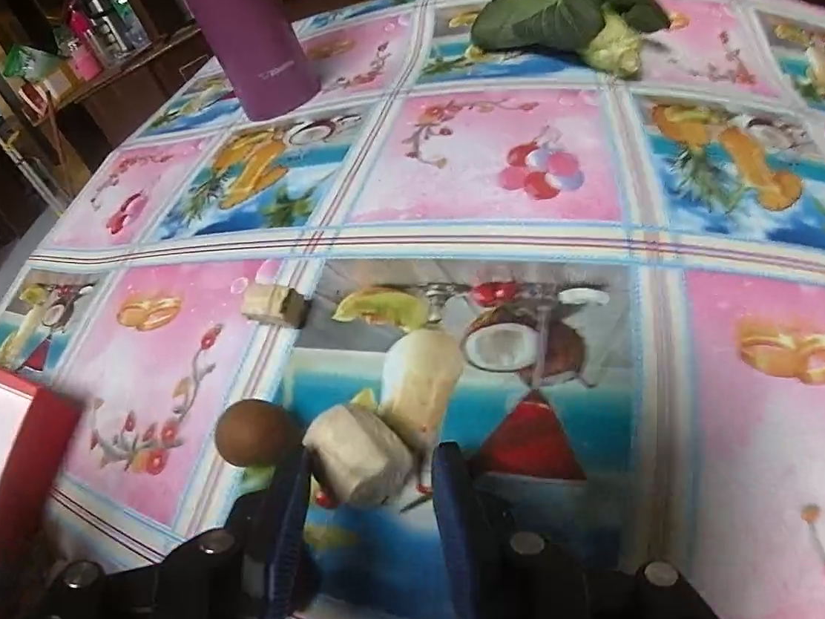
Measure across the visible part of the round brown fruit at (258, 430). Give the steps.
Real size ≈ 2.2 cm
Edge pixels: (258, 399), (258, 467)
Size in pixels = 467 - 399 = 68 px
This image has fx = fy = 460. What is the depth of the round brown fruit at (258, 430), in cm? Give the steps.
Depth = focal length * real size / size in pixels = 460 * 2.2 / 68 = 14.9 cm
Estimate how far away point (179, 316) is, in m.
0.21
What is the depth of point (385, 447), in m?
0.12
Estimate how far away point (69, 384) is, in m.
0.21
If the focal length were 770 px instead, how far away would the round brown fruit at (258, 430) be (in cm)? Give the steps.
Depth = focal length * real size / size in pixels = 770 * 2.2 / 68 = 24.9 cm
